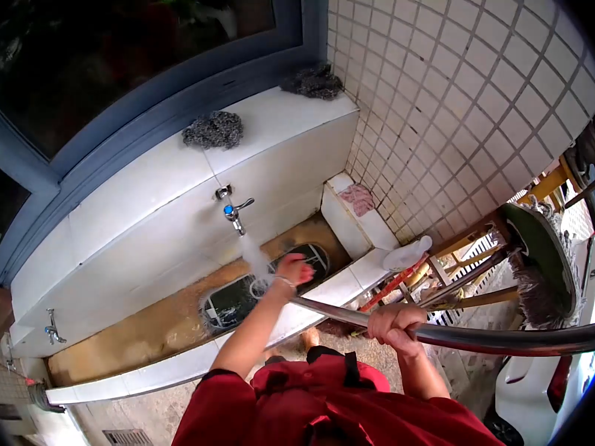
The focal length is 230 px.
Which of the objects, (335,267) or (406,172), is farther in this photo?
(335,267)

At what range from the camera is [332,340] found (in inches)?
49.11

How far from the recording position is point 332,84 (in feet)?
1.561

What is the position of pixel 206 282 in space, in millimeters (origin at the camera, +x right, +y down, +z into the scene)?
(-376, 254, 884)

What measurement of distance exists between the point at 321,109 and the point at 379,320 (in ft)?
1.508

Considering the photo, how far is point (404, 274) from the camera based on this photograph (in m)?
0.752

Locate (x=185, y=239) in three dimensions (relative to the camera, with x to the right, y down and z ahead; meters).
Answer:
(-0.317, 0.048, 0.593)

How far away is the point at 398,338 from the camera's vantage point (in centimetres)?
22.5

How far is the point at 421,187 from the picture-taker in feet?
1.542

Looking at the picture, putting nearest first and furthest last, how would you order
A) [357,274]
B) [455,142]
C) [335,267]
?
[455,142] → [357,274] → [335,267]

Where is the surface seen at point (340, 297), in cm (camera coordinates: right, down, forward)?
(12.2, 21.0, 61.3)

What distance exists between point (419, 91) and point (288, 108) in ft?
0.966

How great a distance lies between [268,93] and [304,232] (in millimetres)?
601

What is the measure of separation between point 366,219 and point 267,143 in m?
0.399

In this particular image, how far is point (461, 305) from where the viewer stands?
604 mm

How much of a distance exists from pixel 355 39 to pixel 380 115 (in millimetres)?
190

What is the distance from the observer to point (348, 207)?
28.48 inches

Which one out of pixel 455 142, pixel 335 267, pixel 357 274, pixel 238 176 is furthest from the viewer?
pixel 335 267

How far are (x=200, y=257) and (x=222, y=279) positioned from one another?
0.596 feet

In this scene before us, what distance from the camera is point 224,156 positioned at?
1.503ft

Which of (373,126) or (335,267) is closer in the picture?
(373,126)

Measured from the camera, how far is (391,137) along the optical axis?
478mm

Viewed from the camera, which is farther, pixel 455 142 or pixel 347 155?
pixel 347 155
